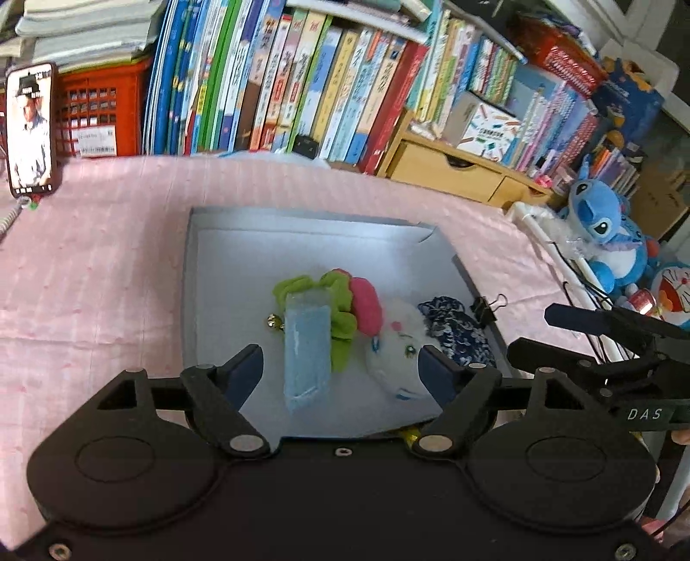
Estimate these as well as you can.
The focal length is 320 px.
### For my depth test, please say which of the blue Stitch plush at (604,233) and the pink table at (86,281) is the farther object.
blue Stitch plush

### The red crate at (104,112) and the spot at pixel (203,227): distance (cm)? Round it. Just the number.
22

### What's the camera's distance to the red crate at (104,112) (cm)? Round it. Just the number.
28

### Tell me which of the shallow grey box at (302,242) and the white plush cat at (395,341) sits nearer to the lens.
white plush cat

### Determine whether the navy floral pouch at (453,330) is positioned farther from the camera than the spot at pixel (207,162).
No.

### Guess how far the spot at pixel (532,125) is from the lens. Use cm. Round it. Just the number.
49

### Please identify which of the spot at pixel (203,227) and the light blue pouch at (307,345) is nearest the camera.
light blue pouch at (307,345)

